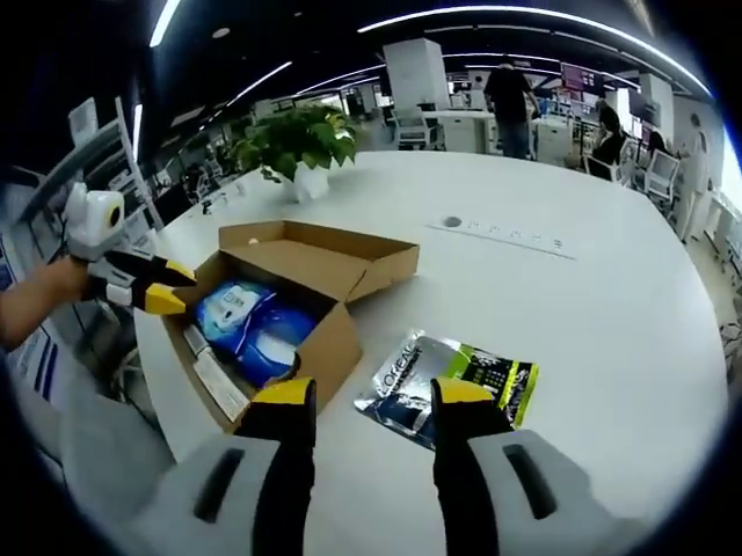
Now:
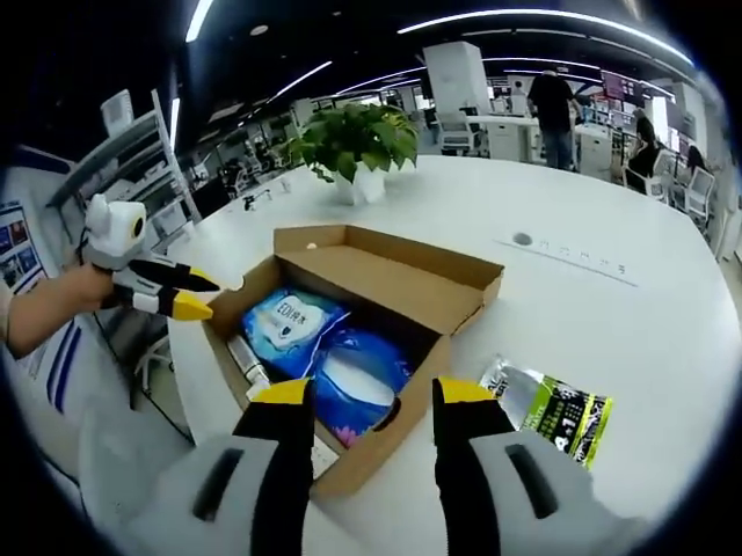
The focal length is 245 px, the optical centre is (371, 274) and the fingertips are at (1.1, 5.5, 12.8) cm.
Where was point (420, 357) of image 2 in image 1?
[318, 321]
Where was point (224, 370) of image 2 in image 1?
[179, 355]
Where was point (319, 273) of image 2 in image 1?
[253, 262]
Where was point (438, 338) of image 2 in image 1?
[335, 305]
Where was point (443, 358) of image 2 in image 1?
[343, 323]
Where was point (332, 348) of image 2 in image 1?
[263, 324]
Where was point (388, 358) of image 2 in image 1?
[303, 327]
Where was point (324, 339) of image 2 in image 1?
[254, 317]
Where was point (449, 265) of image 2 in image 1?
[360, 246]
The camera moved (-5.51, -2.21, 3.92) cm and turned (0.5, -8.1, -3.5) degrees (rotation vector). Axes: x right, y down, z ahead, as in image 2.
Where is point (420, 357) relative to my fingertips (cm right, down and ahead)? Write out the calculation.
Match in image 1: (318, 321)
Lens distortion: too large to triangulate
Depth ≈ 20.9 cm
Right of the camera ≈ 4.4 cm
Down from the camera ≈ 7.5 cm
Offset = (right, down, depth) − fingertips = (4.4, 7.5, 20.9) − (1.1, 5.5, 12.8) = (3.3, 2.0, 8.1) cm
If I closed now, would that point be between the fingertips? no
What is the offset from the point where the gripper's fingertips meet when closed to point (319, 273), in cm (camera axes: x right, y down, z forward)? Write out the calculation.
Match in image 1: (253, 262)
Lens distortion: too large to triangulate
Depth ≈ 28.9 cm
Right of the camera ≈ -6.3 cm
Down from the camera ≈ 0.0 cm
Offset = (right, down, depth) − fingertips = (-6.3, 0.0, 28.9) − (1.1, 5.5, 12.8) = (-7.4, -5.5, 16.1) cm
If I closed now, would that point be between the fingertips? no
